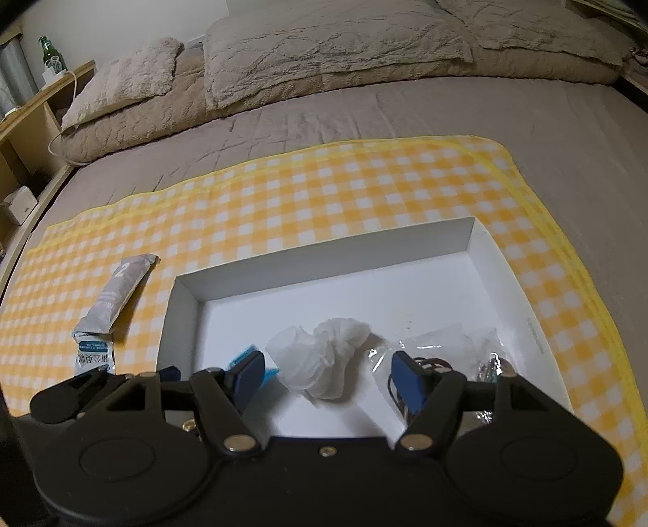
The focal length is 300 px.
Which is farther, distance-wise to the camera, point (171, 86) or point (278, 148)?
point (171, 86)

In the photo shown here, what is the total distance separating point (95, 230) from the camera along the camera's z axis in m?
0.443

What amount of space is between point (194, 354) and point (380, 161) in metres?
0.359

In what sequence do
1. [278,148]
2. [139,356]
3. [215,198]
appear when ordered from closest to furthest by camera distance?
[139,356]
[215,198]
[278,148]

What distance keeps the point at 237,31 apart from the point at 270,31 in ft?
0.363

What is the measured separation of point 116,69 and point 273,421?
97.5 centimetres

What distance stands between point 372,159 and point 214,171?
0.278 meters

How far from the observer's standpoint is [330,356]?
223 mm

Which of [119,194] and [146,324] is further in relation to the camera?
[119,194]

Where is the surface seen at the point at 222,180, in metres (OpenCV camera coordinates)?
(-0.179, -0.166, 0.455)

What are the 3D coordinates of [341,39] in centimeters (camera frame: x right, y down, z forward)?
(2.5, -60.3, 57.3)

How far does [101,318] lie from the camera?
11.50 inches

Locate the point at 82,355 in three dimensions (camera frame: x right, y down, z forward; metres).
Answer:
(-0.309, 0.091, 0.272)

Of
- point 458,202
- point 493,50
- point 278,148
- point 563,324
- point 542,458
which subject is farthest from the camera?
point 493,50

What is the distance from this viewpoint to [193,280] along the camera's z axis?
29.1 cm

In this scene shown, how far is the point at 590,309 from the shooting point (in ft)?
0.785

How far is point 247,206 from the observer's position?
16.00 inches

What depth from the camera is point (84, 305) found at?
1.142 ft

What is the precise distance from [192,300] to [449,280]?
271 millimetres

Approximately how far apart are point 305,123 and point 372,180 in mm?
244

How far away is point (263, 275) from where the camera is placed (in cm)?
30.1

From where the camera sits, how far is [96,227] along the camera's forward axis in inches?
17.66

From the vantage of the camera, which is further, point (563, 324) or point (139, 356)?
point (139, 356)
